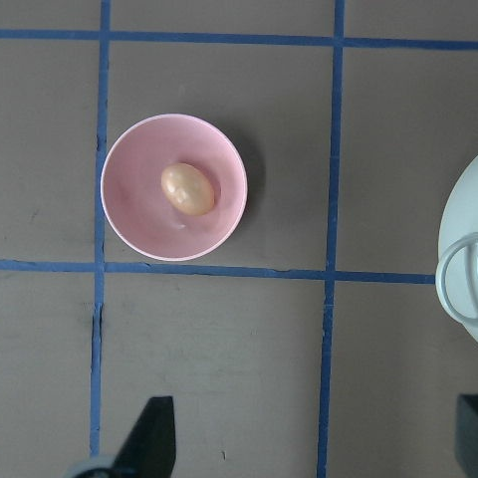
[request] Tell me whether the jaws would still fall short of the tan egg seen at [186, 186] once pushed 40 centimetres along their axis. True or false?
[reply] False
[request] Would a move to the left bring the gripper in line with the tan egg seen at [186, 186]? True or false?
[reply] True
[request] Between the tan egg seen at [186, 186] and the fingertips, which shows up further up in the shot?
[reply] The tan egg seen at [186, 186]
